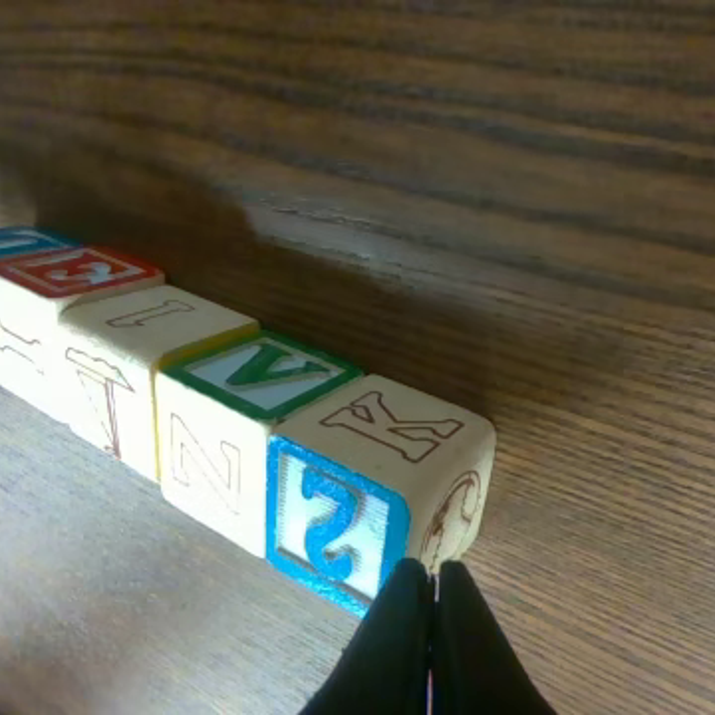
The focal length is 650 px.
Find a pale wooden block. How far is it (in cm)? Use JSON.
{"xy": [382, 455], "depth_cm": 10.7}
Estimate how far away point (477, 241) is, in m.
0.11
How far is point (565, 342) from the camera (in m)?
0.11
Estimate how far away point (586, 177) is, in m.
0.10
